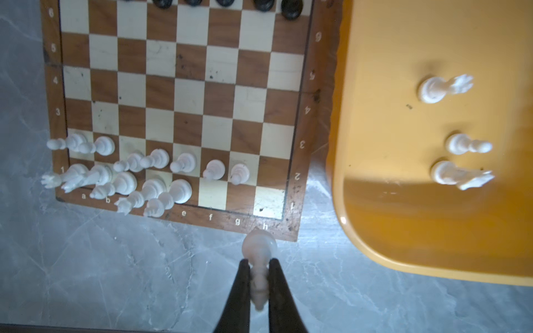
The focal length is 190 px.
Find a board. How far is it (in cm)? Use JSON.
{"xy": [202, 80], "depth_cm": 15.2}
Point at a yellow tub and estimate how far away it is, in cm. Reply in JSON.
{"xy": [426, 228], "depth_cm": 14.1}
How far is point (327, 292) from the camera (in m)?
0.190
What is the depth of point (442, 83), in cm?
13.7
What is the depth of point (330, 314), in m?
0.193
